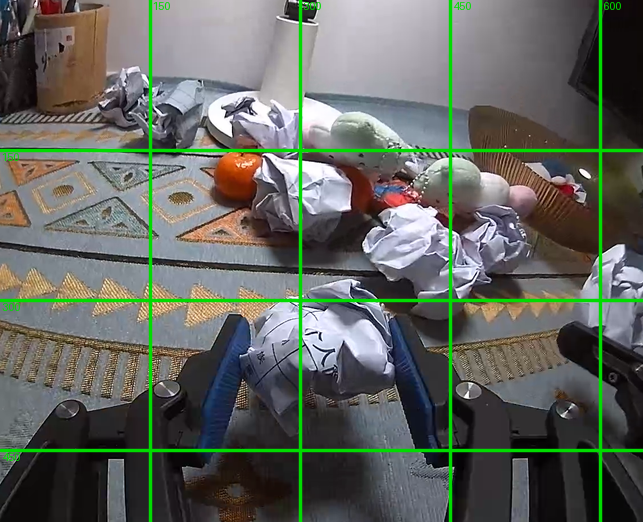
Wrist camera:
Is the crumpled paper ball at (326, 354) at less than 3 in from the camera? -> nope
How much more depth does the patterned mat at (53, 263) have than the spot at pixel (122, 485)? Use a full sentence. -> Subtracting the depth of the spot at pixel (122, 485) from that of the patterned mat at (53, 263) gives 2.5 in.
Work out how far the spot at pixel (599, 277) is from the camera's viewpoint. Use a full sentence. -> The spot at pixel (599, 277) sits 5.1 in from the camera.
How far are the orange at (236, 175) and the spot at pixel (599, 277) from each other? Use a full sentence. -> The distance of the orange at (236, 175) from the spot at pixel (599, 277) is about 9.1 in.
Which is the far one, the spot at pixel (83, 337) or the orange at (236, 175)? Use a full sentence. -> Comparing the spot at pixel (83, 337) with the orange at (236, 175), the object at greater depth is the orange at (236, 175).
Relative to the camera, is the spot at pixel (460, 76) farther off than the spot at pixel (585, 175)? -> yep
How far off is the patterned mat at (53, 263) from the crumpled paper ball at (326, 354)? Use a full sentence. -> The patterned mat at (53, 263) lies at a distance from the crumpled paper ball at (326, 354) of about 7.0 in.
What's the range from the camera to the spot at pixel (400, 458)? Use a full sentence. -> The spot at pixel (400, 458) is at a depth of 5.6 in.
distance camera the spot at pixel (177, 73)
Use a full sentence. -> The picture puts the spot at pixel (177, 73) at a depth of 14.6 in.
